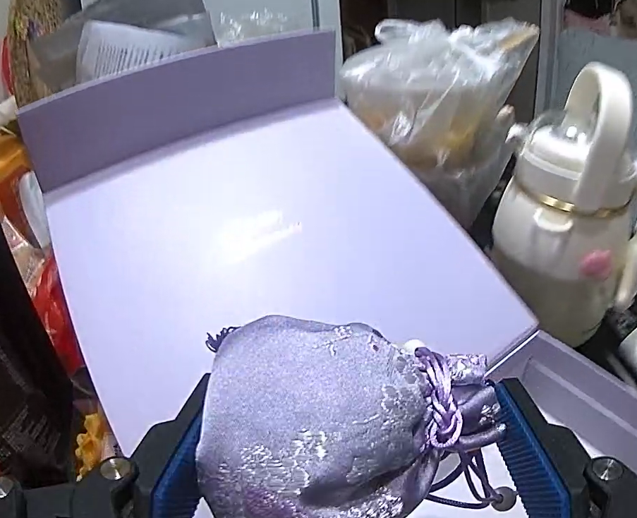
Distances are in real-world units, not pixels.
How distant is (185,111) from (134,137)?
0.036 m

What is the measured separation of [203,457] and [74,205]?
20.1 cm

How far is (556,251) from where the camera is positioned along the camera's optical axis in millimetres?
226

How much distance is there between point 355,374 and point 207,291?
13.5cm

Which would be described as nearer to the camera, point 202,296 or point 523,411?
point 523,411

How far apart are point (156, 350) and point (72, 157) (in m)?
0.134

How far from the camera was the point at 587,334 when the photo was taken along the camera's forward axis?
258mm

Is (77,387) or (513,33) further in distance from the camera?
(513,33)

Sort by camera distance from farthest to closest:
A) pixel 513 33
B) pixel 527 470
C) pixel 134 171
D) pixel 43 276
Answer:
pixel 513 33 → pixel 43 276 → pixel 134 171 → pixel 527 470

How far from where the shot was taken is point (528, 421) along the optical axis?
8.6 centimetres

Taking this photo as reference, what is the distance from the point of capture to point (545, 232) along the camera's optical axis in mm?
226

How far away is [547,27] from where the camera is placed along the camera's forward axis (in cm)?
143.1

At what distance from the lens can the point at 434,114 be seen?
28.9 cm

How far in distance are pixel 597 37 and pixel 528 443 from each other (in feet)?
2.935

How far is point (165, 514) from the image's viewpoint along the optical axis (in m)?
0.068

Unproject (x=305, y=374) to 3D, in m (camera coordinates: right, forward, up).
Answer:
(-0.003, 0.090, -0.025)

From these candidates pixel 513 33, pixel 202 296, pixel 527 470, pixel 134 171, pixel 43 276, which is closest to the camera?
pixel 527 470

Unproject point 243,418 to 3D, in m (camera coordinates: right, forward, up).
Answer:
(-0.016, 0.084, -0.033)

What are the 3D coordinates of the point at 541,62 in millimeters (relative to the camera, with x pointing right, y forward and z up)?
(950, 1564, 866)

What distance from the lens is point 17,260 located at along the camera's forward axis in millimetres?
293

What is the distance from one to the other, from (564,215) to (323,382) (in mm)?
197

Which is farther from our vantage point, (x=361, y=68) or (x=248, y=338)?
(x=361, y=68)

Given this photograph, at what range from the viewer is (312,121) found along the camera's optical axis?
0.960 feet
